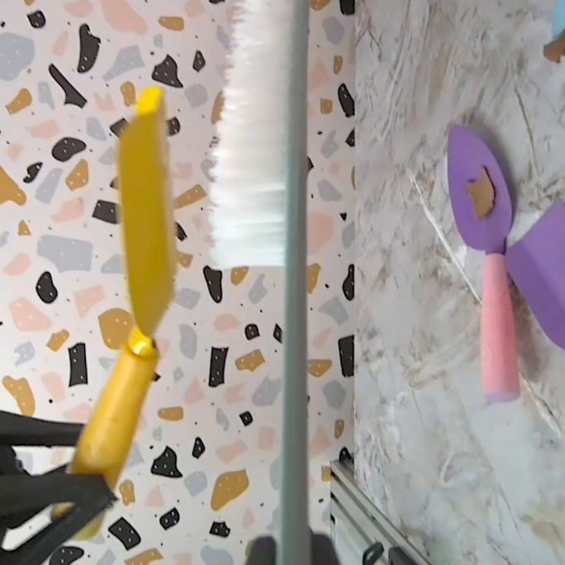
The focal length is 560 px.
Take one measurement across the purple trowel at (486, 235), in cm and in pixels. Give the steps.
Real size ≈ 19.9 cm
Endpoints: (468, 130), (514, 399)
Apparent size = √((514 - 468)² + (399 - 130)²) = 273 px
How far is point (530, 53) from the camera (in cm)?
40.5
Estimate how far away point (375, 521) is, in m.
0.654
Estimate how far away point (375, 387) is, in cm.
66.0
